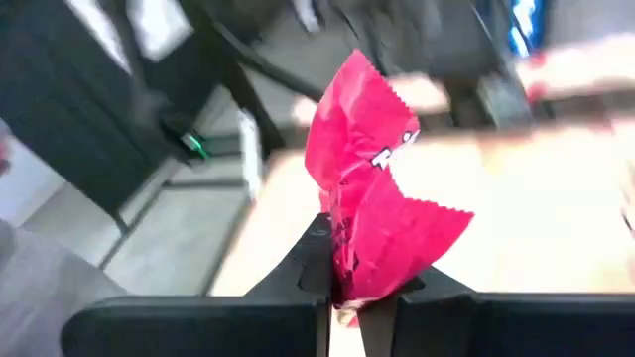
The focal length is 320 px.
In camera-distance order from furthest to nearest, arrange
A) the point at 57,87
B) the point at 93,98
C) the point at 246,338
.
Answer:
the point at 93,98 > the point at 57,87 > the point at 246,338

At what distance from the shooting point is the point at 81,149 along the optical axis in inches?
86.15

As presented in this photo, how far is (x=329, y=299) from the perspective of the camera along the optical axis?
0.06m

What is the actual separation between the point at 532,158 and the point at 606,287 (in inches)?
7.72

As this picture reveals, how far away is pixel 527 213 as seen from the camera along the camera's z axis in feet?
1.33

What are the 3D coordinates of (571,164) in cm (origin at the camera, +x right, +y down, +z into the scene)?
(34.5, -1.9, 43.0)

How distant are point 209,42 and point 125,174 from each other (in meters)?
2.33

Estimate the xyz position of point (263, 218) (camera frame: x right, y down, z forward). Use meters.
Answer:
(-0.093, 0.071, 0.573)

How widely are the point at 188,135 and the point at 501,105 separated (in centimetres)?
65.1

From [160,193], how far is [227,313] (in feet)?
8.75

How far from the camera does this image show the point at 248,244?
54.0cm

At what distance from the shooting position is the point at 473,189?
0.46 meters

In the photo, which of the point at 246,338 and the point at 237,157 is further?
the point at 237,157

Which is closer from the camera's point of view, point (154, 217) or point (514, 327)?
point (514, 327)

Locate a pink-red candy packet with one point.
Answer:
(372,198)

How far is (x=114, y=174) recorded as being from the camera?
238.4 cm

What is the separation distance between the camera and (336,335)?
0.38 m

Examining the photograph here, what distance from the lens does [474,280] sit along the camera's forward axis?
369mm
